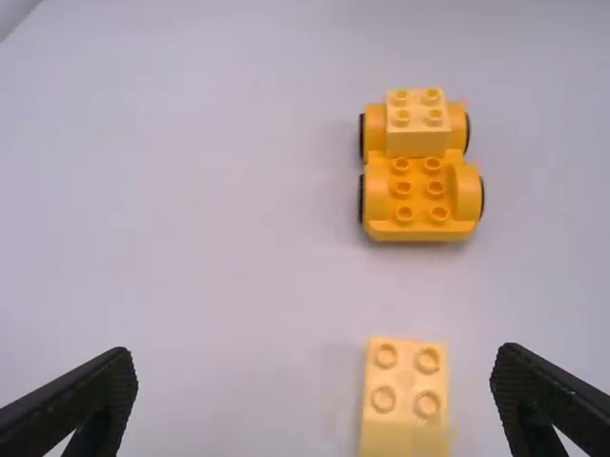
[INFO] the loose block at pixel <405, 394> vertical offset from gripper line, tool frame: down by 43 millimetres
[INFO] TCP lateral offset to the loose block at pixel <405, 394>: right by 34 millimetres
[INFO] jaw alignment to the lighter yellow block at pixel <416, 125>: right by 53 millimetres, up by 38 millimetres
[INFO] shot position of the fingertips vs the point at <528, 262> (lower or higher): lower
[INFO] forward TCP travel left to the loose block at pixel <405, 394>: 28 millimetres
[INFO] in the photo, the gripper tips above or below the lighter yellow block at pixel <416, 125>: below
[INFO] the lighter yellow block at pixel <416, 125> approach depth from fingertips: 124 millimetres
